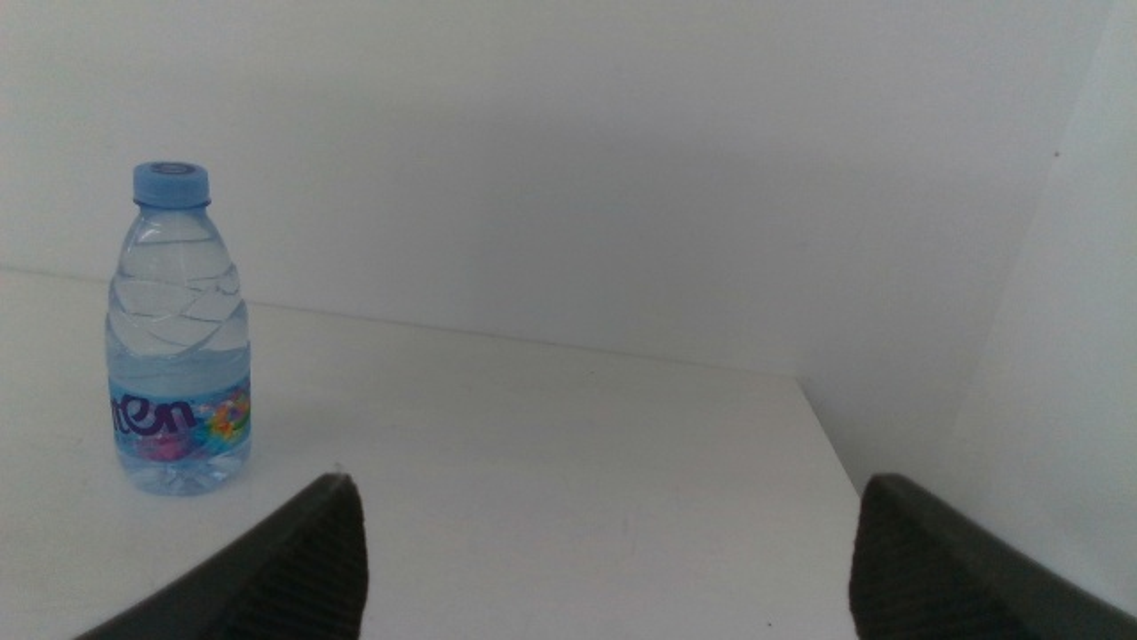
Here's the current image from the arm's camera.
Nudging the blue cap located at [171, 184] so it sits nearer the image's vertical centre line means moving it which way, right or left?
=> Right
Suppose a drawer is sized exactly for the bottle located at [174, 304]. Could the blue cap located at [171, 184] go in it?
=> Yes
If the blue cap located at [171, 184] rested centered on top of the bottle located at [174, 304], would it hide the bottle located at [174, 304] from a camera looking straight down?
=> No
